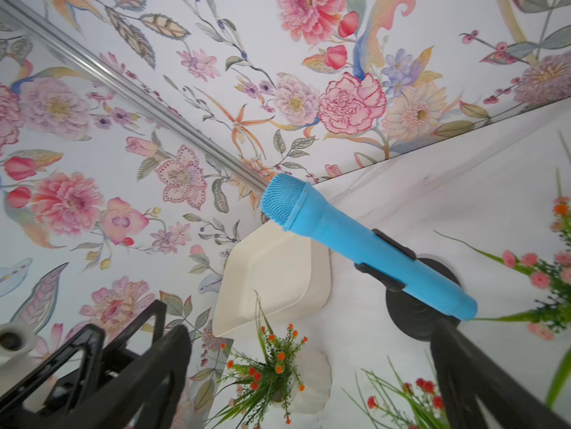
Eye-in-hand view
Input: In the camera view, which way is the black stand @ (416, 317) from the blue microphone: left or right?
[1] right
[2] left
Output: [1] right
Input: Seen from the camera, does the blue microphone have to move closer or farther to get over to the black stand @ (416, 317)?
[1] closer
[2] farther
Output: [2] farther
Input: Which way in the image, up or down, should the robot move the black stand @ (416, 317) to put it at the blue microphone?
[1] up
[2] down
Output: [1] up
